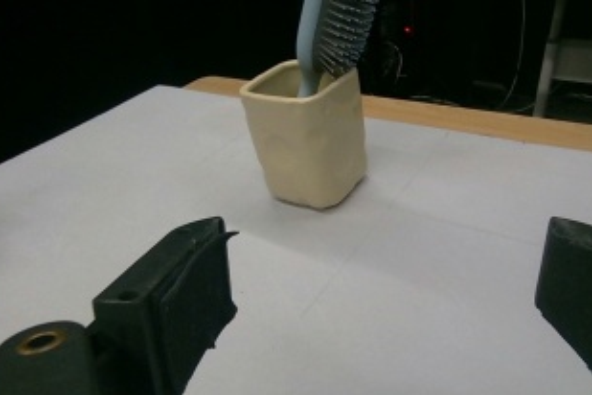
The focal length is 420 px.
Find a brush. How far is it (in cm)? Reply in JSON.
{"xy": [334, 20], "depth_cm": 29.9}
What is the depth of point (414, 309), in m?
0.28
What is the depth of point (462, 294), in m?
0.29
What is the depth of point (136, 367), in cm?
6.8
